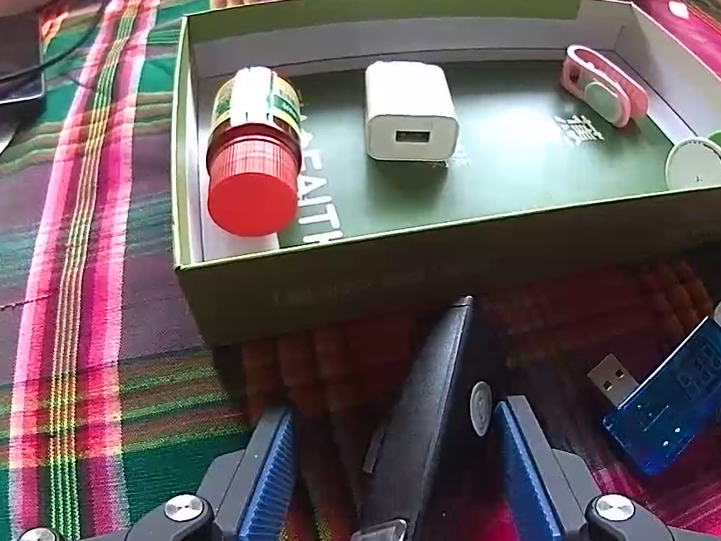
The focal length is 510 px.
> If a cursor that belongs on the white charger sat on the pink clip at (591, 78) instead, which way would it be off, left or right?
A. left
B. right
B. right
> Filling the blank in 'the pink clip is to the ___ of the white charger', which word makes it false, right or left?
A. right
B. left
B. left
